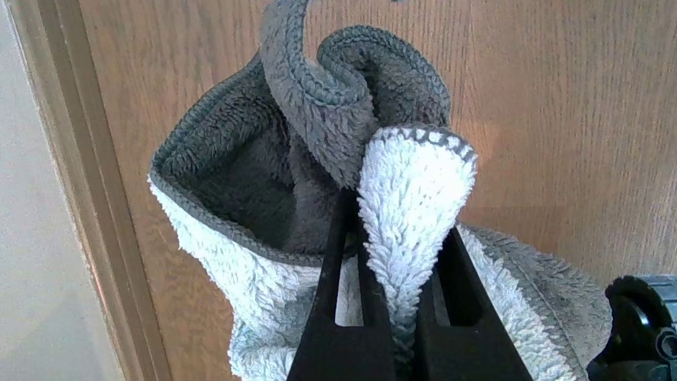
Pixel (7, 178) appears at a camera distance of 16.1 in.
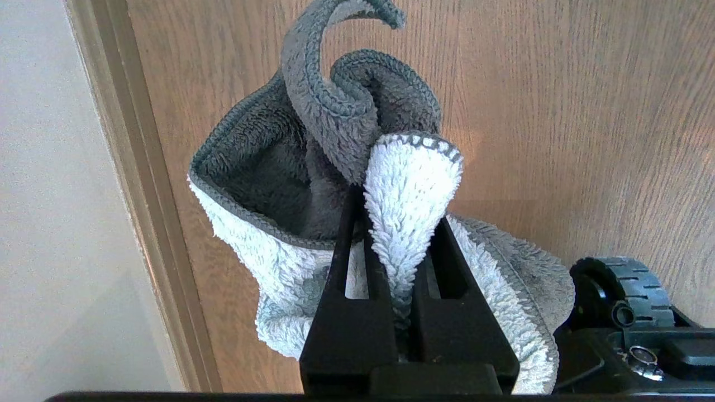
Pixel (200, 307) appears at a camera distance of 24.6 in.
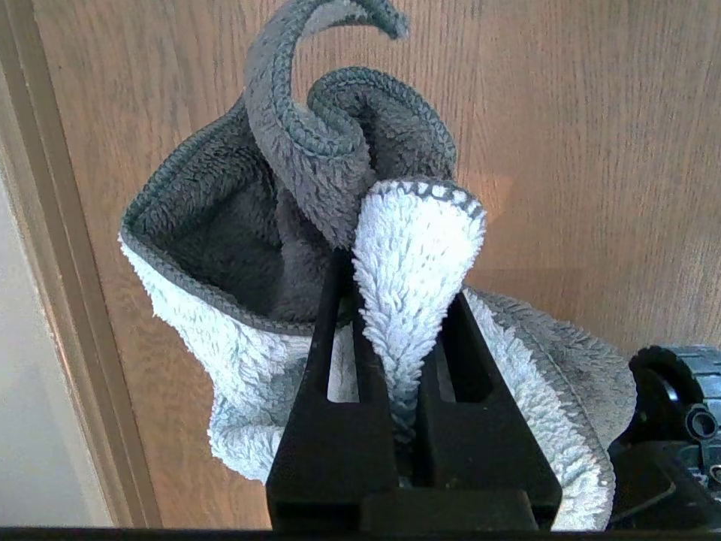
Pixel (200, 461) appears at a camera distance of 25.3 in.
